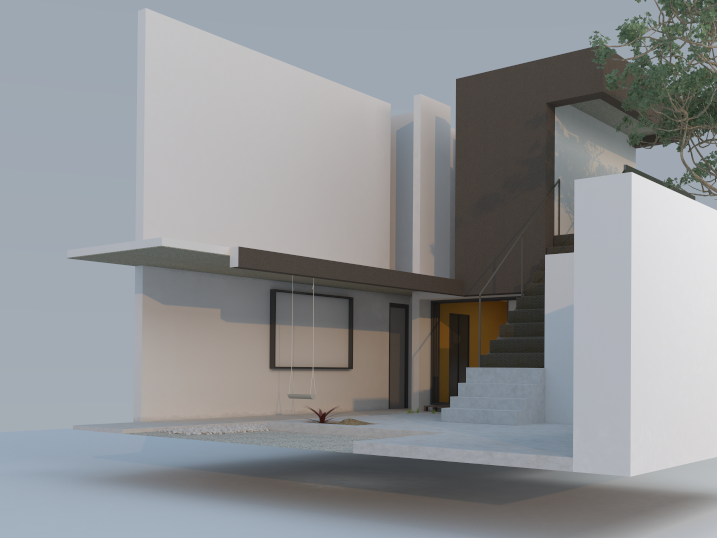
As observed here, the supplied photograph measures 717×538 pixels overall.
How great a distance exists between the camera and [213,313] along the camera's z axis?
13.4 metres

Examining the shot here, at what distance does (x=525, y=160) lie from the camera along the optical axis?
14594 mm

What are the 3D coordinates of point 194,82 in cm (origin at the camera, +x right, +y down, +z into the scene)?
(-242, -273, 1352)

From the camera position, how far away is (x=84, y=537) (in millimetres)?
7446

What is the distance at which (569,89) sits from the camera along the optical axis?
46.6 feet

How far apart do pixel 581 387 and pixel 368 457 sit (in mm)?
7814

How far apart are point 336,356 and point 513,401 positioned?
15.9ft

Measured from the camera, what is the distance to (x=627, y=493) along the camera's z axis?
33.3 ft

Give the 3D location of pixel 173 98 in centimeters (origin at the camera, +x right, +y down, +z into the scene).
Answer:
(-266, -244, 1319)

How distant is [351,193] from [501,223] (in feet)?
9.52

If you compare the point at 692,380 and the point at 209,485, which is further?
the point at 209,485

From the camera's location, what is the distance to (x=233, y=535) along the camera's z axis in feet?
24.7

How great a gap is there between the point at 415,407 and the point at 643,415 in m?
9.26

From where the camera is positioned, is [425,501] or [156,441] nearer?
[425,501]

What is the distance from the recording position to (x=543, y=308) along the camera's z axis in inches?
513

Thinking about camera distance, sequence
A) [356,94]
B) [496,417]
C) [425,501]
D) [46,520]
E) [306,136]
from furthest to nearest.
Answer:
[356,94], [306,136], [496,417], [425,501], [46,520]

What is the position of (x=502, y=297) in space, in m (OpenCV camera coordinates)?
(2.52, 0.50, 15.40)

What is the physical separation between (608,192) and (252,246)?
8.06 m

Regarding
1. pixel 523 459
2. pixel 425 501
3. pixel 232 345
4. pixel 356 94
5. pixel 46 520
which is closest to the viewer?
pixel 523 459

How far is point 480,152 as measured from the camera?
15.2 metres

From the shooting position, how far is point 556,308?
11.6 metres

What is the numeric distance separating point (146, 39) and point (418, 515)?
795cm
